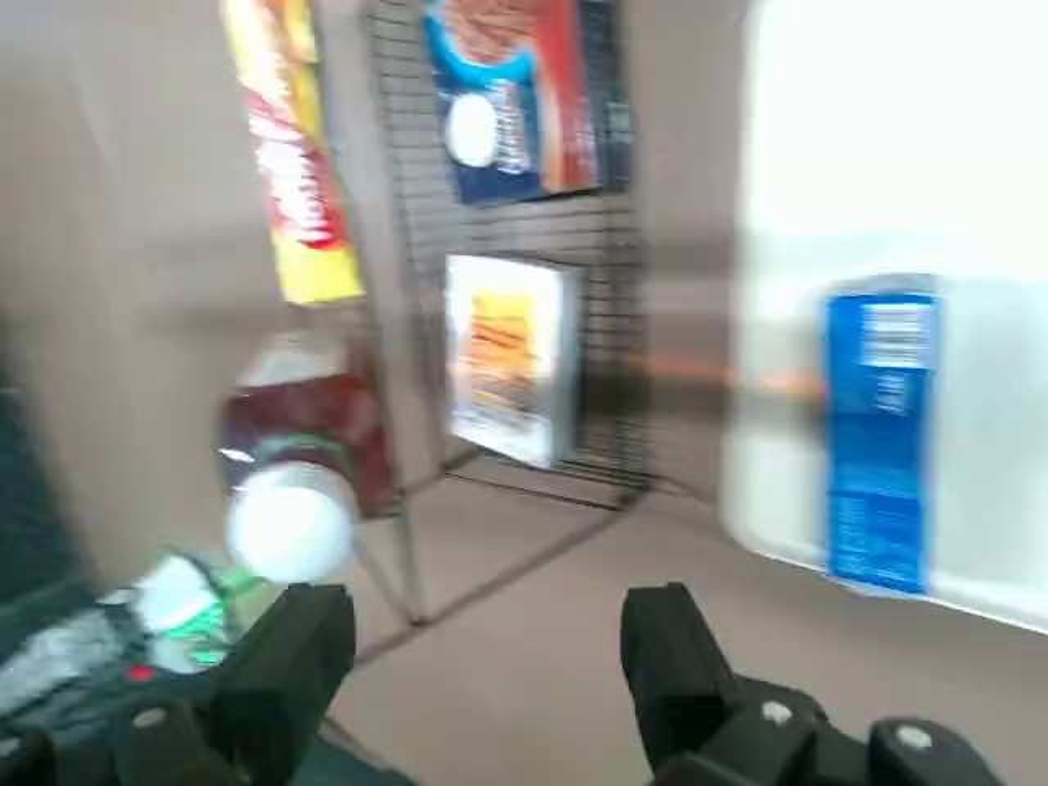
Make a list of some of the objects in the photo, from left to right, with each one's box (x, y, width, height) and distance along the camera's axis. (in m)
- bottle with white cap: [219, 329, 177, 254]; 0.242 m
- yellow and red packet: [221, 0, 143, 305]; 0.301 m
- black wire rack: [370, 0, 282, 511]; 0.529 m
- blue and red box: [424, 0, 208, 205]; 0.401 m
- white plastic tray: [722, 0, 326, 630]; 0.351 m
- blue box: [825, 275, 117, 319]; 0.328 m

